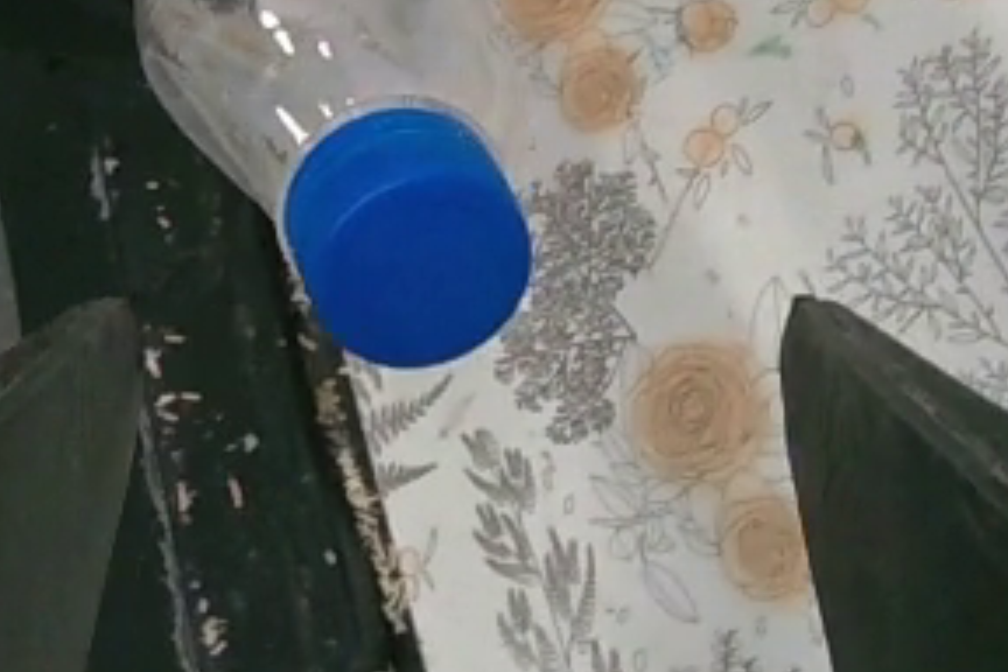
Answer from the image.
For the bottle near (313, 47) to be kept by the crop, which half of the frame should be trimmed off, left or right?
Right.
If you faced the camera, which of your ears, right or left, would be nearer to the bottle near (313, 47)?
Right.
